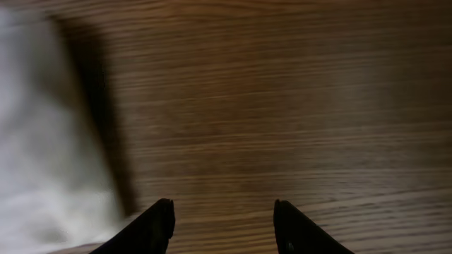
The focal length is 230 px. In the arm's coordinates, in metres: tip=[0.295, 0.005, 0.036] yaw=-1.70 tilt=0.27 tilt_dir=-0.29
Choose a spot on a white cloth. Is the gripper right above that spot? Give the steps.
White cloth: at (61, 212)
Going straight down, the gripper lands at: (220, 169)
Offset right in the picture ≈ -0.101 m
Offset up in the picture ≈ -0.029 m
Picture right, in the arm's axes = (cos(yaw), sin(yaw)) = (cos(-1.70), sin(-1.70)) = (-0.129, -0.992)
Picture up, in the arm's axes = (-sin(yaw), cos(yaw)) = (0.992, -0.129)
Move = offset right × picture right + offset up × picture up = -0.101 × (-0.129, -0.992) + (-0.029) × (0.992, -0.129) = (-0.016, 0.104) m
New position = tip + move = (0.295, 0.005) + (-0.016, 0.104) = (0.279, 0.109) m
Length of the move = √((-0.016)² + 0.104²) = 0.105 m
Lined up (within 0.02 m)? 0.105 ≥ 0.02, so no
